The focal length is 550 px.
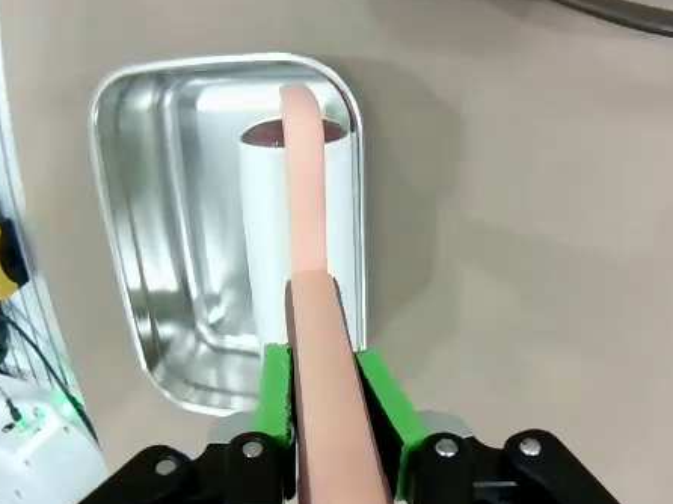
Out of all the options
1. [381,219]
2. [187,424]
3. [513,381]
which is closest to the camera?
[381,219]

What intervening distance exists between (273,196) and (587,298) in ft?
0.58

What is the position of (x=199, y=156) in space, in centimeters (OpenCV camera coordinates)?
(-7.3, -5.1, 28.5)

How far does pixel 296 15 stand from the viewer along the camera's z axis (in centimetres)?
24.4

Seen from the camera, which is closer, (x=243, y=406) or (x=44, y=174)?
(x=243, y=406)

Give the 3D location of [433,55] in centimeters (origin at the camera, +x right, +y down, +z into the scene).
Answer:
(4.4, -9.0, 23.7)

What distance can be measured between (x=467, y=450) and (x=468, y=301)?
181mm

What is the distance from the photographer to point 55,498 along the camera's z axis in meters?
0.57

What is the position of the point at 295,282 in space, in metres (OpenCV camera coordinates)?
(-0.013, 0.010, 0.175)

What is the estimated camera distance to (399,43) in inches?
9.39

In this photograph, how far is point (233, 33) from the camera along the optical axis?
255 millimetres

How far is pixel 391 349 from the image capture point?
30.8cm

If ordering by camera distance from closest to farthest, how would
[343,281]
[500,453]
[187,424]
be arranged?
1. [500,453]
2. [343,281]
3. [187,424]

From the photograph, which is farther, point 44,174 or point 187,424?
point 187,424

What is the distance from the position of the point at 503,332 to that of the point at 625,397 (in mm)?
90

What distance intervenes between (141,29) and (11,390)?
59.9cm

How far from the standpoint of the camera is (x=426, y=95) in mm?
246

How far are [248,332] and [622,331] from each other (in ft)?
0.70

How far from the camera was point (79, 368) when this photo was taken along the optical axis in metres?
0.39

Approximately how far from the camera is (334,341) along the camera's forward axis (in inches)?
5.89

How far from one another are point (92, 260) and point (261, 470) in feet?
0.91

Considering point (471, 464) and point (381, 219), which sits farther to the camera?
point (381, 219)

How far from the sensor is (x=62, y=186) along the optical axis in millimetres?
319
